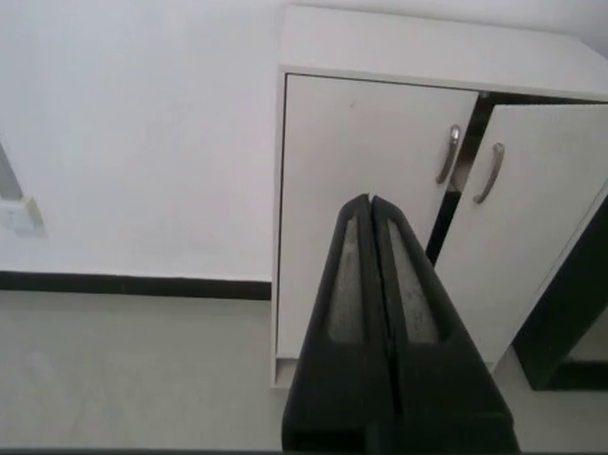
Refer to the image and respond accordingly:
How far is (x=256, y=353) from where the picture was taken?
0.88 m

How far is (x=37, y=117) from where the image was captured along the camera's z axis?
704mm

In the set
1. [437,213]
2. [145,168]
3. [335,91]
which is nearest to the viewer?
[335,91]

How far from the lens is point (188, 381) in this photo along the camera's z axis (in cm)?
84.0

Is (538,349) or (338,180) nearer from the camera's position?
(338,180)

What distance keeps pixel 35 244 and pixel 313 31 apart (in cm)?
70.2

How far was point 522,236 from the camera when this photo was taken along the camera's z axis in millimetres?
564

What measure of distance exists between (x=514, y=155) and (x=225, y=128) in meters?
0.44

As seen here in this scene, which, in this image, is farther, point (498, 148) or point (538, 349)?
point (538, 349)

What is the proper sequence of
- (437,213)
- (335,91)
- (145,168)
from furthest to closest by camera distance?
(145,168)
(437,213)
(335,91)

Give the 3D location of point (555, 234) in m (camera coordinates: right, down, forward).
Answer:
(0.343, 0.010, 0.563)

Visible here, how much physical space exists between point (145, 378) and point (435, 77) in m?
0.74

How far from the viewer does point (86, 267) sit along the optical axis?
0.92 m

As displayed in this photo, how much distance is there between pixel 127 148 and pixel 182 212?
14.8 cm

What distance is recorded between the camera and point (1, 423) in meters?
0.78

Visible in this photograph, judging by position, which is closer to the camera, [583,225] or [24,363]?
[583,225]

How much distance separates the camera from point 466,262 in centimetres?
59.8

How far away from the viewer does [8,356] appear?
86.3 centimetres

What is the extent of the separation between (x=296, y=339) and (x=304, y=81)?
17.22 inches

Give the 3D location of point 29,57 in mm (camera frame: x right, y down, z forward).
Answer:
(-392, -244, 645)

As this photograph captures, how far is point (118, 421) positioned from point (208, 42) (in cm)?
66.0

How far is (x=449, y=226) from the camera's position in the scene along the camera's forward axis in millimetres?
572

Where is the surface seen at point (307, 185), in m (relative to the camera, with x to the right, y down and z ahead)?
(0.005, -0.048, 0.498)
